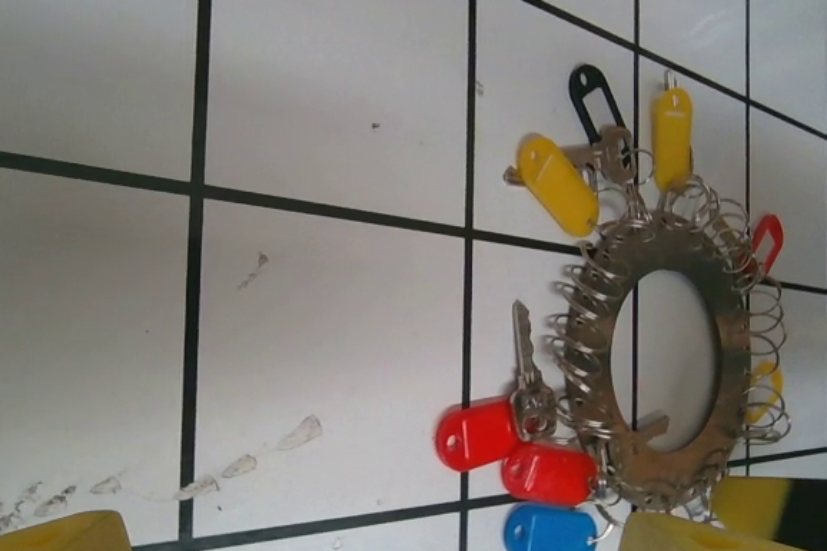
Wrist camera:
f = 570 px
With col = 1 - int(2 * x / width), which index would the blue tag seen at 542,535 get, column 0 or column 1? Column 0.
If the photo is revealed on screen with an upward wipe, which of the blue tag seen at 542,535 or the yellow tag seen at 555,182 shows up first? The blue tag.
Reading the photo left to right like a line of English text, do you come to the blue tag seen at 542,535 after or before the photo's centre? After.
To drag a selection box from the center of the yellow tag seen at 555,182 to the center of the red-tagged key seen at 542,473 in top-origin pixel coordinates, would the y displacement be positive or negative? Positive.
The yellow tag seen at 555,182 would end up on which side, left or right, if the picture were turned through 180°? Left.
